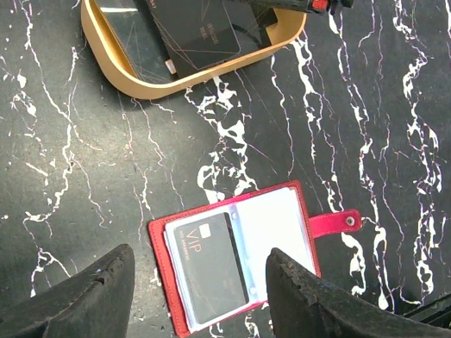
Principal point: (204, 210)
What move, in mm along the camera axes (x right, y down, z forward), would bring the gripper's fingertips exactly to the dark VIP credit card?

9, 28, 173

